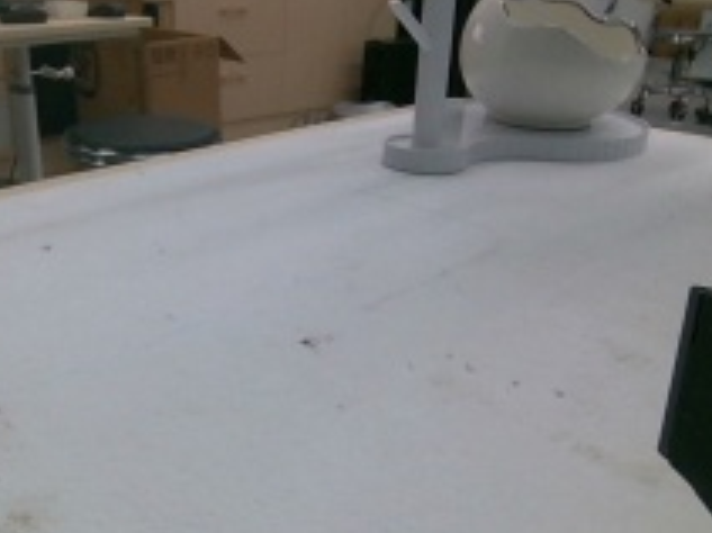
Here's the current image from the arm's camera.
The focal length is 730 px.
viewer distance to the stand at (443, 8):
0.482 m.
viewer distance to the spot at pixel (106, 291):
0.298 m.
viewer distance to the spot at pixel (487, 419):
0.238 m.
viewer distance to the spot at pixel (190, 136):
1.343 m.
